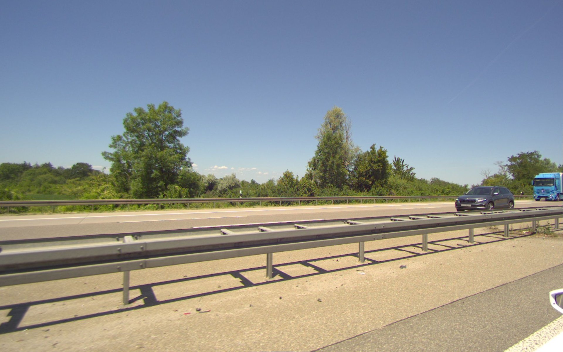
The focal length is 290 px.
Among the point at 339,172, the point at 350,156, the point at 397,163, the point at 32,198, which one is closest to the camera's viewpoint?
the point at 32,198

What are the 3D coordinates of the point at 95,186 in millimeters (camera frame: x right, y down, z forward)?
(-16720, 670, 25591)

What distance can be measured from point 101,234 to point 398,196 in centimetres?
3135

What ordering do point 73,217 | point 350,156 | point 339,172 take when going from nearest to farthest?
point 73,217, point 339,172, point 350,156

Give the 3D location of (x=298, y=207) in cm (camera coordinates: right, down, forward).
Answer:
(101, 202, 2048)

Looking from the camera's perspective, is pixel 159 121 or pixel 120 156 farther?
pixel 120 156

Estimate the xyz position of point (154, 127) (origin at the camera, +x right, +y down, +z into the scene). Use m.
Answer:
(-11.77, -4.44, 26.35)

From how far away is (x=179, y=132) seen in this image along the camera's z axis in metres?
29.2

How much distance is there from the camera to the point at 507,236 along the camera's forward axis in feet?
26.4

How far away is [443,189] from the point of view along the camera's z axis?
143 feet

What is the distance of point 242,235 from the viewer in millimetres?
3862

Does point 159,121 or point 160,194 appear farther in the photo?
point 159,121

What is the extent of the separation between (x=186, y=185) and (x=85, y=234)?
69.2ft

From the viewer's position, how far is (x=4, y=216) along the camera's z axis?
13.9 metres

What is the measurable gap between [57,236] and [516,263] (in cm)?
1096

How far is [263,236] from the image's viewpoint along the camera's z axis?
4003mm

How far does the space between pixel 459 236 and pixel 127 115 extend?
88.3 ft

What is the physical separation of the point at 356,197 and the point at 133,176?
2373 cm

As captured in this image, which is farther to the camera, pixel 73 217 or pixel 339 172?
pixel 339 172

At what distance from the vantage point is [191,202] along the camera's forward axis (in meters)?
23.5

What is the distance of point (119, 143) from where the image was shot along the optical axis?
29.6m

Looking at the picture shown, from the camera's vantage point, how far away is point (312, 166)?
1512 inches

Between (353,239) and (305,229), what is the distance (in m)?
1.06
